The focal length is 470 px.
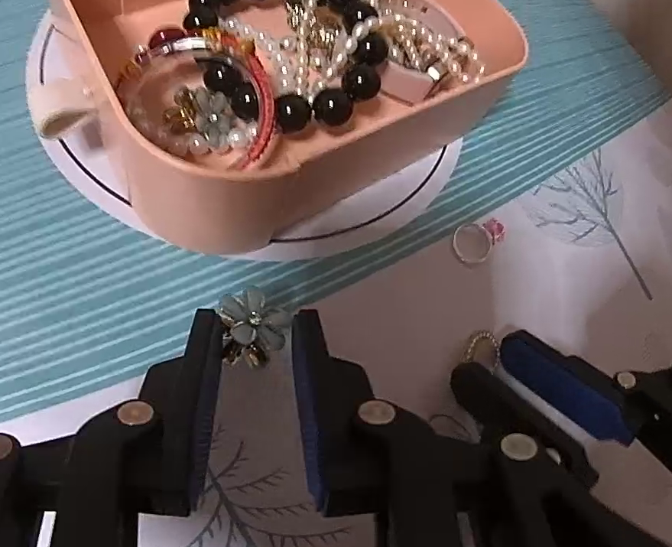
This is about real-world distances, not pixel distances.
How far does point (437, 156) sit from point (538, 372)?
99 mm

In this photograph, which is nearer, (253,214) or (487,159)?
(253,214)

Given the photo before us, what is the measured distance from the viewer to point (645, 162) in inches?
9.91

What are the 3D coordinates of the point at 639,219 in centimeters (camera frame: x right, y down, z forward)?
(17.6, -2.2, 22.7)

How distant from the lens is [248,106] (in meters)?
0.16

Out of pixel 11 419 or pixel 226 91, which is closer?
pixel 11 419

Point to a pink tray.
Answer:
[463, 113]

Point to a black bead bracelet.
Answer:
(338, 96)

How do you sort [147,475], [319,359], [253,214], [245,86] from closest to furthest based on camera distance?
[147,475], [319,359], [253,214], [245,86]

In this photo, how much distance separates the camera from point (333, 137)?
0.569 ft

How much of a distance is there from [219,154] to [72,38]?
2.65 inches

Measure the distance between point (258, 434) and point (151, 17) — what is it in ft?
0.58

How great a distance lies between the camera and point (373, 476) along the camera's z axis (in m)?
0.08

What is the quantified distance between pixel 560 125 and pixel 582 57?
9.4 centimetres

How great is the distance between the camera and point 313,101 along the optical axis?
0.523 ft

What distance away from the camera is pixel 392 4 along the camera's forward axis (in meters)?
0.20

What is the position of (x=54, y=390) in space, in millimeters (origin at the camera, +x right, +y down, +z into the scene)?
(-81, 38, 119)

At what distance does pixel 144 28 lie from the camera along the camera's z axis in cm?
17.2

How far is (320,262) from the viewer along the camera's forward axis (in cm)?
16.1

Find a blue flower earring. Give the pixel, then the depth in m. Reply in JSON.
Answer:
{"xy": [252, 327], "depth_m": 0.138}
